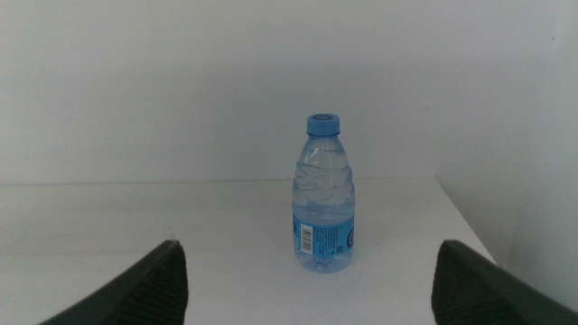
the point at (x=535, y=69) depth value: 56.5 centimetres
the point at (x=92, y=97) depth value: 59.9 centimetres
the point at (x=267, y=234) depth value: 50.0 centimetres
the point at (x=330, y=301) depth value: 38.5 centimetres
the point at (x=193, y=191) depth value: 62.1 centimetres
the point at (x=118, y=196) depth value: 61.1 centimetres
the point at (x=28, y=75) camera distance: 58.9 centimetres
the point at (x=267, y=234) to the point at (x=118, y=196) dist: 25.5 centimetres
